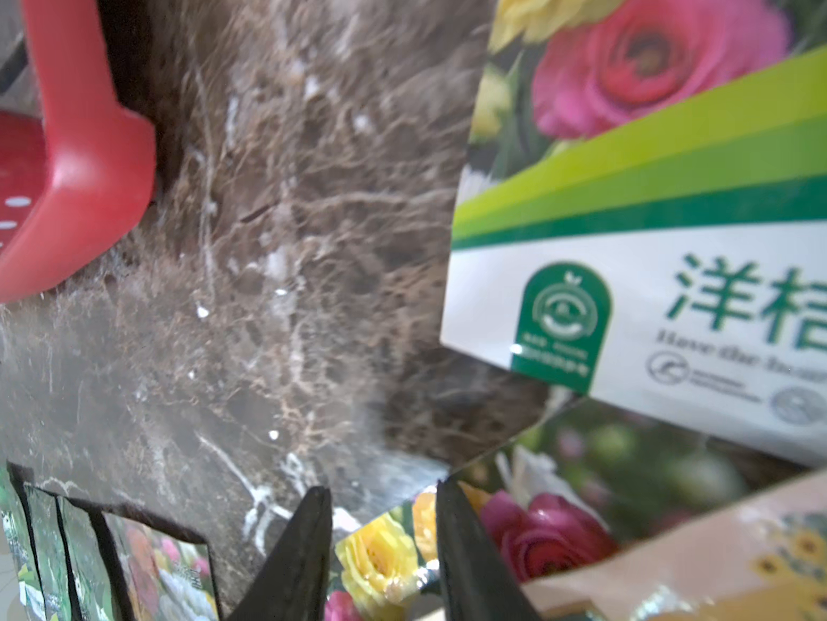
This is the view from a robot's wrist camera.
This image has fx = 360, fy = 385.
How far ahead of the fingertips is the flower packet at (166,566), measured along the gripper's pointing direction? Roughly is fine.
52 mm.

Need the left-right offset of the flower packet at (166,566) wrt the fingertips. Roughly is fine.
Left by 121 mm.

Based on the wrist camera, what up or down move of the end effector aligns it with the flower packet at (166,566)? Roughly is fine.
Down by 125 mm.

